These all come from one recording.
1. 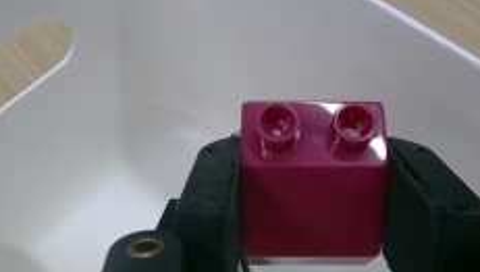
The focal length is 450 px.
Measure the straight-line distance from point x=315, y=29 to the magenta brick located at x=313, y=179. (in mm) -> ~70 mm.
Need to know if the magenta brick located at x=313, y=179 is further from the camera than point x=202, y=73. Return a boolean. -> False
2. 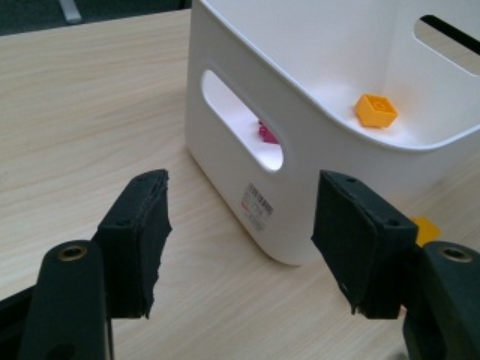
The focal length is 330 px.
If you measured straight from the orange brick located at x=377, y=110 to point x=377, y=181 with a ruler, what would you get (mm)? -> ~257 mm.
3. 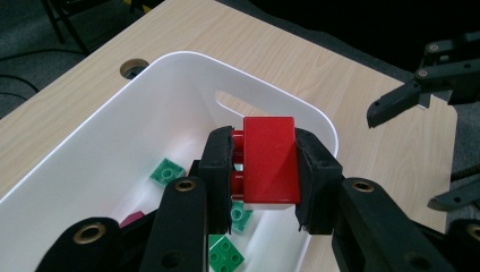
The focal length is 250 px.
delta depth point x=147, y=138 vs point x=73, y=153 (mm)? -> ~82 mm.
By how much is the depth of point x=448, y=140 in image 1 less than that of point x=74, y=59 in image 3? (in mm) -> 1095 mm.
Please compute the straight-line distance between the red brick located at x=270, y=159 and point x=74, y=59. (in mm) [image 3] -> ~1472 mm.
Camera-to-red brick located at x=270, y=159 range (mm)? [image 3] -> ~91 mm.
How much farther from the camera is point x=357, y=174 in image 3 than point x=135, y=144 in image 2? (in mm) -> 52 mm.
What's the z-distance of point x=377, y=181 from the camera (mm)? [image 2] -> ~153 mm.
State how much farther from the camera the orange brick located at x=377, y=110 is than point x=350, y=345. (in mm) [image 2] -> ~149 mm.
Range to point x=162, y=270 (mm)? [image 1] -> ~63 mm.
